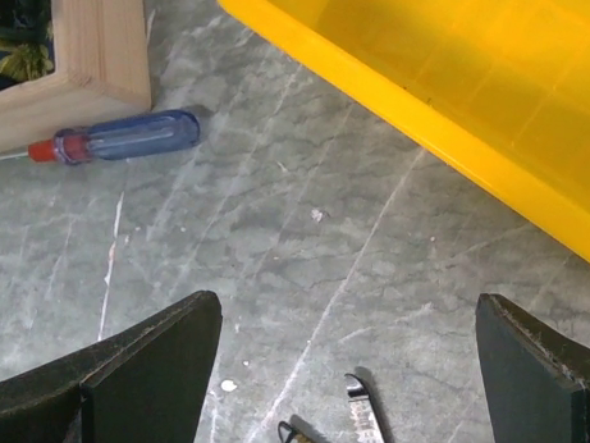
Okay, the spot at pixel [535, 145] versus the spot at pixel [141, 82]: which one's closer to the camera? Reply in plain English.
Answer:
The spot at pixel [535, 145], it seems.
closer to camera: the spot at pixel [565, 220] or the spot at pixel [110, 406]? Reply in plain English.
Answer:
The spot at pixel [110, 406], I think.
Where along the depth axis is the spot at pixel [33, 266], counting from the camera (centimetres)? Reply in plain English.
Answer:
34.1 centimeters from the camera.
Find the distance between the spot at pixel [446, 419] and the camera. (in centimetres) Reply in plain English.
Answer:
22.7 centimeters or so.
